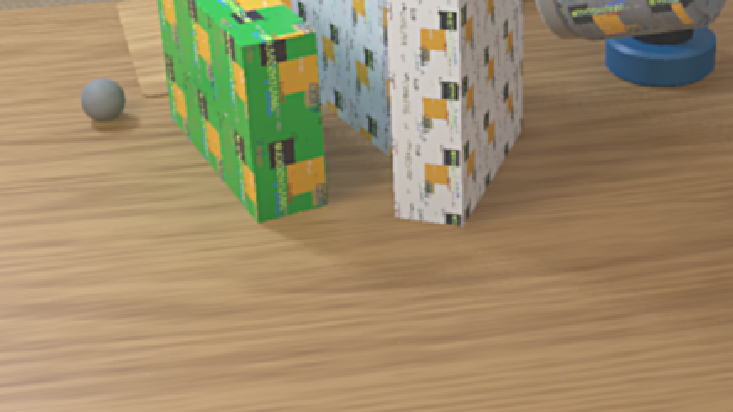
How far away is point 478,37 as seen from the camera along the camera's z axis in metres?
1.13

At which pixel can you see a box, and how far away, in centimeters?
(454, 10), 107.5 centimeters

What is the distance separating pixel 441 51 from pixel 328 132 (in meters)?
0.25

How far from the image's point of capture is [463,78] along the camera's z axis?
1.11 metres

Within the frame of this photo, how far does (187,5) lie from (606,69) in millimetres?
428

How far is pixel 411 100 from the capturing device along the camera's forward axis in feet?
3.69

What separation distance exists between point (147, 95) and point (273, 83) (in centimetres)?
30.3

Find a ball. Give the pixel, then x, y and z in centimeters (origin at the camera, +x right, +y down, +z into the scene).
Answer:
(103, 100), at (-23.6, -9.5, 133.7)

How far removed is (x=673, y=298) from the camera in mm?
1061

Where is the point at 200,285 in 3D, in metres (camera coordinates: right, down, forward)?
(-0.123, 0.059, 1.110)

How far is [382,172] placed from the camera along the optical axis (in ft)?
4.11

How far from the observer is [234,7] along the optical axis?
1.18m

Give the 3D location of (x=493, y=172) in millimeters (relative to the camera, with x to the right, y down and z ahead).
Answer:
(107, -28, 1233)

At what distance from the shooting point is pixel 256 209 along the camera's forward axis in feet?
3.87

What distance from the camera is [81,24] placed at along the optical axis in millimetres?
1573
